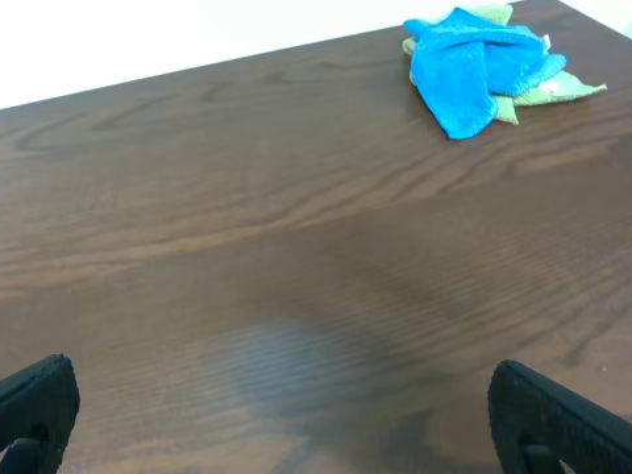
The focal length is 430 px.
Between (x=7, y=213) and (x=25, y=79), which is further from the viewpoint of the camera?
(x=25, y=79)

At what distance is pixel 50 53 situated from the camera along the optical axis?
0.544 m

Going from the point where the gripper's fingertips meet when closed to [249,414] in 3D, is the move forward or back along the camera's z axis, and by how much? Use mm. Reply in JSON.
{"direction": "forward", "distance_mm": 191}

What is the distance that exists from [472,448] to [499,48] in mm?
429

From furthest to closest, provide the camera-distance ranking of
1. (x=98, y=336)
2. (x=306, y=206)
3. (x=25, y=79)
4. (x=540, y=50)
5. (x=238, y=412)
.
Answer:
(x=25, y=79)
(x=540, y=50)
(x=306, y=206)
(x=98, y=336)
(x=238, y=412)

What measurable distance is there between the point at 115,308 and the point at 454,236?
0.295 meters

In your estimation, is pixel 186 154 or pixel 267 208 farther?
pixel 186 154

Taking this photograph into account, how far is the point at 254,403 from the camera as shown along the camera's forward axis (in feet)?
0.952

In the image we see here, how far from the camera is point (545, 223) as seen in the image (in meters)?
0.386

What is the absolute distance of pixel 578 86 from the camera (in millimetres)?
512

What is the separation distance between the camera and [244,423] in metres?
0.282

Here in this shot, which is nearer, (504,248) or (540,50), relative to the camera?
(504,248)

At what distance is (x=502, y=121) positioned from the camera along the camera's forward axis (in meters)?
0.483

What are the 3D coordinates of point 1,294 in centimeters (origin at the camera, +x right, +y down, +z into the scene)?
(-27.9, 5.1, 35.4)

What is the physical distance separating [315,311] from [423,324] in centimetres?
8.1

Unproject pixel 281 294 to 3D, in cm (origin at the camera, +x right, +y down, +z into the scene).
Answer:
(-2.9, 4.7, 34.7)

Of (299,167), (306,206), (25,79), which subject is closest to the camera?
(306,206)

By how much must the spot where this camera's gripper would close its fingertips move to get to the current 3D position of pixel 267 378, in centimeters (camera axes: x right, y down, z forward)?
(-2.6, 6.6, 20.7)

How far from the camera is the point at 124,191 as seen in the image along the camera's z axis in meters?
0.436

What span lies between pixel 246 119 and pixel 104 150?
0.568 feet

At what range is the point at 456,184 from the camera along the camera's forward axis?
42.2 centimetres

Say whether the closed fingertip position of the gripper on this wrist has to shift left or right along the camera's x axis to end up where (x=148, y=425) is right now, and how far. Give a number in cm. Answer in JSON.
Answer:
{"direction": "left", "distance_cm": 10.6}

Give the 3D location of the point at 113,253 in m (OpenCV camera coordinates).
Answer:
(-0.188, 0.015, 0.380)

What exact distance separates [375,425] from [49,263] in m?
0.317

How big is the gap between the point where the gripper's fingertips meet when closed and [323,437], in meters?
0.204

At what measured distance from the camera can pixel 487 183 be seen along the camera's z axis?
1.382ft

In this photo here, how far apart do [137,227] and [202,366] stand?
0.167m
